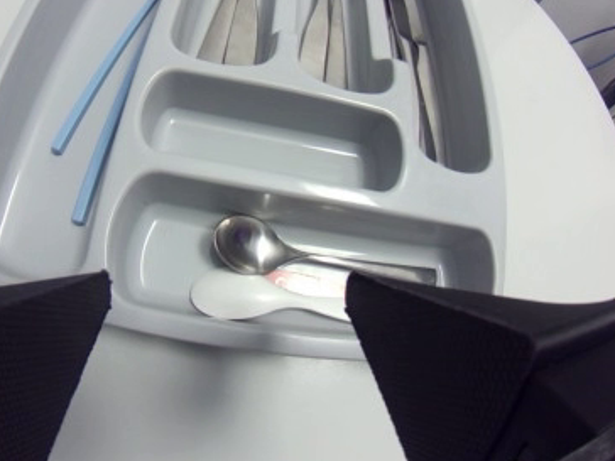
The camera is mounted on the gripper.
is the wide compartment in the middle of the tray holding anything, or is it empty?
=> it's empty
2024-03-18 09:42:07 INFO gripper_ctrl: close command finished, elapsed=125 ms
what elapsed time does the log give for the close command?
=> 125 ms
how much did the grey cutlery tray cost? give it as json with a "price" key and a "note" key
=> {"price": null, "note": "can't tell the price from the photo"}
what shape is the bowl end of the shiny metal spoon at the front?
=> a rounded oval
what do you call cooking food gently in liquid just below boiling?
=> simmering
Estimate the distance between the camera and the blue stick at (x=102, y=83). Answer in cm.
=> 19.1 centimeters.
